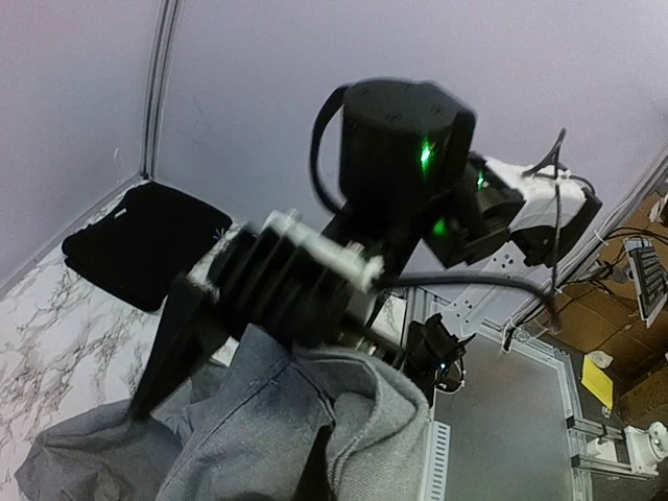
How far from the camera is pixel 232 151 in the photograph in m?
0.733

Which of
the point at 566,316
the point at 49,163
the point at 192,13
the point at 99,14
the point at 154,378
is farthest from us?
the point at 566,316

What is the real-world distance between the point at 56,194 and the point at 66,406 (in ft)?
1.286

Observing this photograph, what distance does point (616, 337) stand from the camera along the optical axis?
2.109 meters

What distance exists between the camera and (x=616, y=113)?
0.480 metres

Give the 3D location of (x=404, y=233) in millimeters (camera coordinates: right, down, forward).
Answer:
(39, -15, 211)

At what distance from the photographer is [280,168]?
730 millimetres

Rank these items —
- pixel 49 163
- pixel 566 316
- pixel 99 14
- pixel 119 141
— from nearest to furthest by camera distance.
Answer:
pixel 99 14 → pixel 49 163 → pixel 119 141 → pixel 566 316

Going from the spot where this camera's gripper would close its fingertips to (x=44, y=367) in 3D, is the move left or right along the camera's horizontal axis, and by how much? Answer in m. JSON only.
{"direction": "left", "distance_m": 0.451}

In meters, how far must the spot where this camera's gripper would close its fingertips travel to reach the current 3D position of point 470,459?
0.608

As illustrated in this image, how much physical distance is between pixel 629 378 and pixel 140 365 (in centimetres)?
354.5

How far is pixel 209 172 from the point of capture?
0.780 metres

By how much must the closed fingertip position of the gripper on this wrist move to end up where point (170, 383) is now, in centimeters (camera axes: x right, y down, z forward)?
(-8.9, 1.2, 6.8)

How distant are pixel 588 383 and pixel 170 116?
2.930 metres

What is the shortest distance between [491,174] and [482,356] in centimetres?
59.7

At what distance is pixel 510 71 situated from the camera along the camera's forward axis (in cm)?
50.4

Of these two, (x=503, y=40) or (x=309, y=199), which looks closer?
(x=503, y=40)

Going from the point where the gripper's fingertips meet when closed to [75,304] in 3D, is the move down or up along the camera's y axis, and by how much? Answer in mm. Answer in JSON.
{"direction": "down", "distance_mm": 27}

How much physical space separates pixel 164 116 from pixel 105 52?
0.834 ft

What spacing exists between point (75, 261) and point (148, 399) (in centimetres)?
53.3

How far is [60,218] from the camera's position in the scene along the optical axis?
548mm

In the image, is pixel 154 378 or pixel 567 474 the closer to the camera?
pixel 154 378

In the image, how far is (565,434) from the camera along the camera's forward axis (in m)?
0.663

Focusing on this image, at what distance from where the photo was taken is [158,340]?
0.155 metres

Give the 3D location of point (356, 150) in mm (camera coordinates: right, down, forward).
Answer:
(8, -52, 166)

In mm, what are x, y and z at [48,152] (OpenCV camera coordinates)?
(-508, -182, 448)

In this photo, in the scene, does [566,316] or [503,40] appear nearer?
[503,40]
